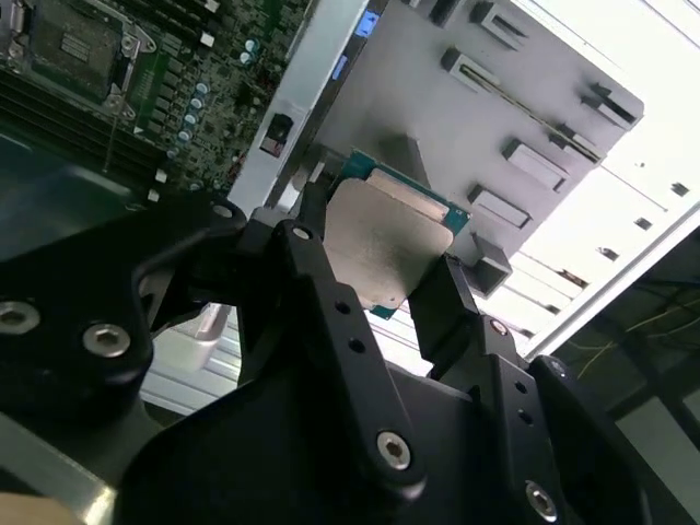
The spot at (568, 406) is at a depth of 100 millimetres.
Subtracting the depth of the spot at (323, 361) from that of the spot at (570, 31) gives 242 millimetres.
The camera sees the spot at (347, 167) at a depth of 131 millimetres.
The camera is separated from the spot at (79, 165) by 360 millimetres.
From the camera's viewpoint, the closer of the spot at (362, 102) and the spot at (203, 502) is the spot at (203, 502).
